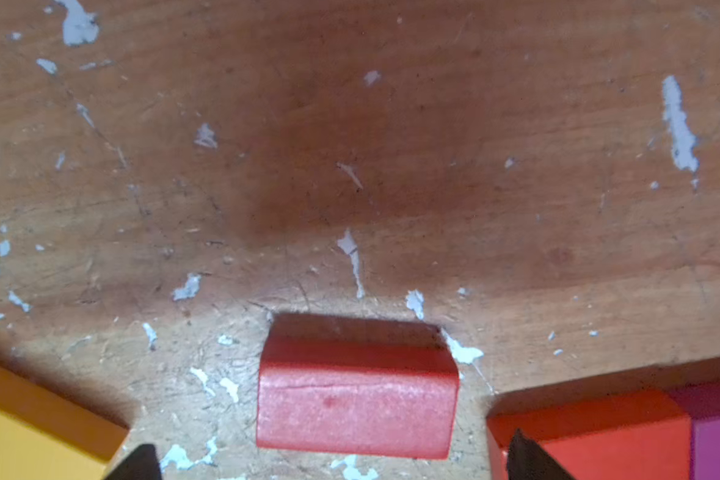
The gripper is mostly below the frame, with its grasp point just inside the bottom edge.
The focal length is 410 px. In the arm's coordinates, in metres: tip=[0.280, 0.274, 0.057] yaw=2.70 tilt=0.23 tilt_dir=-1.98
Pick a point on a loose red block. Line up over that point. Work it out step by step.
Loose red block: pixel (354, 403)
Going straight down, the gripper lands at: (340, 390)
Error right in the picture: about 0.004 m
Error up in the picture: about -0.004 m
Picture right, in the arm's axes = (cos(yaw), sin(yaw)) = (cos(2.70), sin(2.70)) = (-0.904, 0.427)
Picture up, in the arm's axes = (-sin(yaw), cos(yaw)) = (-0.427, -0.904)
Move = error right * picture right + error up * picture up = 0.004 * (-0.904, 0.427) + (-0.004) * (-0.427, -0.904) = (-0.002, 0.005) m
Target = tip + move = (0.280, 0.274) + (-0.002, 0.005) = (0.278, 0.279) m
Length of the move = sqrt((-0.002)^2 + 0.005^2) = 0.005 m
Lined up to begin with (within 0.02 m)? 0.005 < 0.02, so yes
